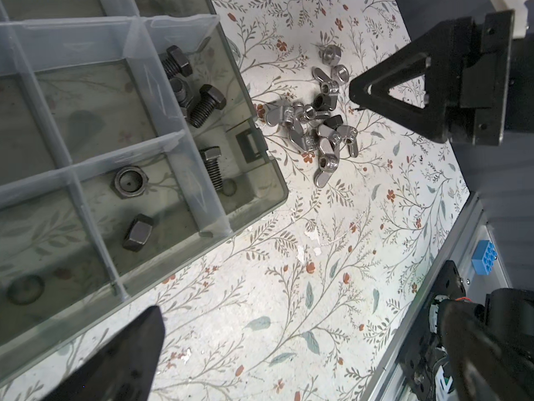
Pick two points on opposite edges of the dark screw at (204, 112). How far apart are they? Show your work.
Physical size: about 3.6 cm
Edge pixels: (197, 128), (216, 89)
Apparent size = sqrt((216 - 197)^2 + (128 - 89)^2) = 43 px
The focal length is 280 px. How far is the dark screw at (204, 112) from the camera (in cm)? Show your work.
Distance = focal length * physical size / apparent size = 280 * 3.6 / 43 = 23.4 cm
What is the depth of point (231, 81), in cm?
24.2
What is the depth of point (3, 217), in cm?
16.7
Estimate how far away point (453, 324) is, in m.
0.088
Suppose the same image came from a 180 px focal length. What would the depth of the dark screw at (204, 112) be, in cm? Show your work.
Distance = focal length * physical size / apparent size = 180 * 3.6 / 43 = 15.1 cm
